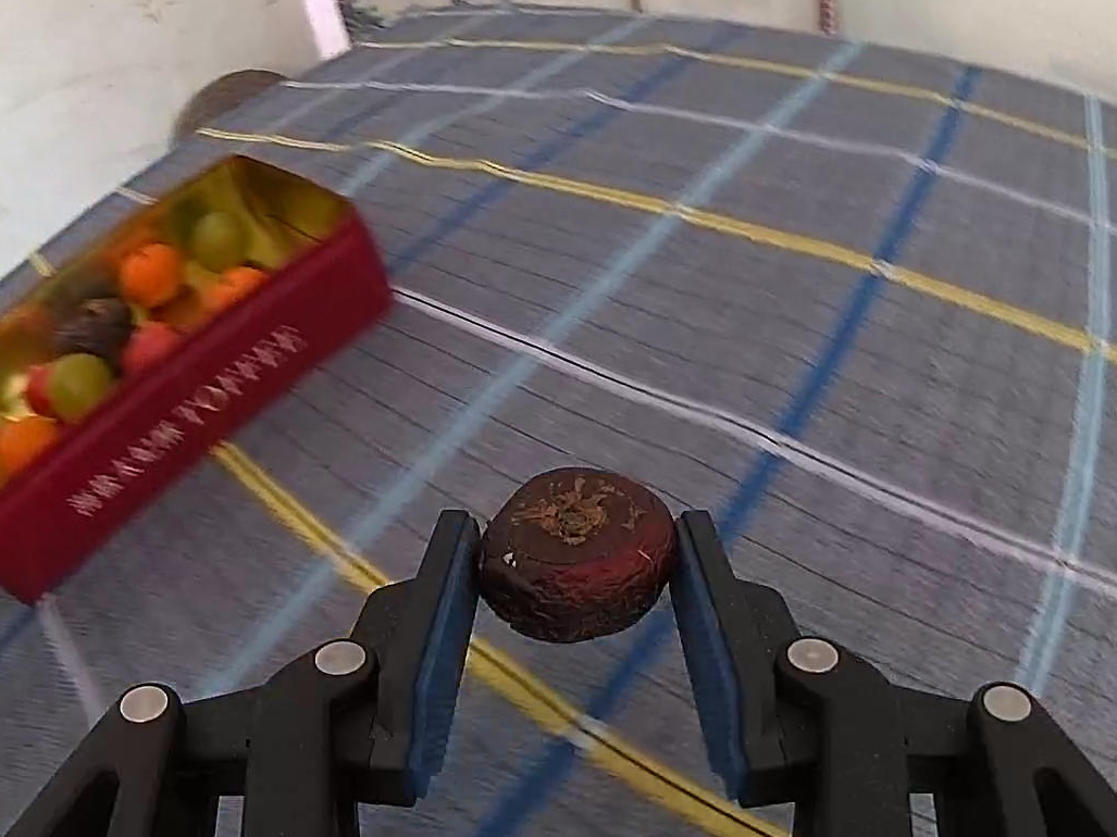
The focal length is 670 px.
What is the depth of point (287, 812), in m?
0.048
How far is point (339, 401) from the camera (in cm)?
25.9
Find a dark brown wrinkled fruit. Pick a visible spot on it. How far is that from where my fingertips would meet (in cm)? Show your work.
Where the fingertips would meet: pixel (576, 541), depth ≈ 12.9 cm
Dark brown wrinkled fruit: pixel (579, 553), depth ≈ 10.1 cm
Ahead = object depth − fingertip depth = 10.1 − 12.9 = -2.8 cm
Right of the fingertips ≈ 0.0 cm
Down from the fingertips ≈ -0.6 cm
Distance = √(ahead² + right² + down²) = √((-2.8)² + 0.0² + (-0.6)²) = 2.9 cm
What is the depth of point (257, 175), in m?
0.355
